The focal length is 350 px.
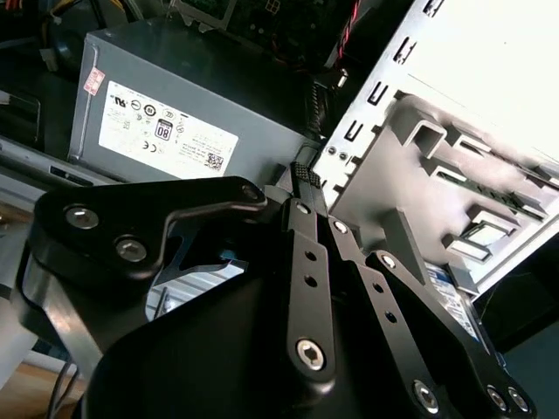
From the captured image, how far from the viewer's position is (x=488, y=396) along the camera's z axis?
0.077 metres

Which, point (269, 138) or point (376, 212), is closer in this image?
point (269, 138)

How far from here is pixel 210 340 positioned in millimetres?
67

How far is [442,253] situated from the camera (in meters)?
0.433

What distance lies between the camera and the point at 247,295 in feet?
0.270

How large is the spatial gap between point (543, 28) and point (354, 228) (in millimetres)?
257

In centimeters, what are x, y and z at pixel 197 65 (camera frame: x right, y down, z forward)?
(-5.0, -9.0, 21.5)

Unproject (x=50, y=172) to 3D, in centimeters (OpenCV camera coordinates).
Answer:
(-14.2, -2.2, 21.4)

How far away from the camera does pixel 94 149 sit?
0.213 m

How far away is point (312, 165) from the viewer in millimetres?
200

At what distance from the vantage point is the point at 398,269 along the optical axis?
4.64 inches

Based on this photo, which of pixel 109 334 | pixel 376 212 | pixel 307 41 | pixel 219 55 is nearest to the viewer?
pixel 109 334

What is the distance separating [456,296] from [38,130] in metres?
0.431

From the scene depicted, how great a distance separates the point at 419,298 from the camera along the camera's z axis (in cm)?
10.4

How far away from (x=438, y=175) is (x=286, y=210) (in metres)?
0.283

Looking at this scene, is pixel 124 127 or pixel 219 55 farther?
pixel 219 55

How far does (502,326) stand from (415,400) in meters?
2.020

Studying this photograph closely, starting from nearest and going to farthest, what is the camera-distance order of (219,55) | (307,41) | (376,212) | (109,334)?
(109,334)
(219,55)
(307,41)
(376,212)

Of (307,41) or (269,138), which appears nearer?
(269,138)

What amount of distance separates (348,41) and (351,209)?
10.17 inches

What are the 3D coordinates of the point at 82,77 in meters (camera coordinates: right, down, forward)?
(-0.108, -0.072, 0.189)

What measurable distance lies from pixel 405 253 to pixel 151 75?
277mm

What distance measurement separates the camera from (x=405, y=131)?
324mm
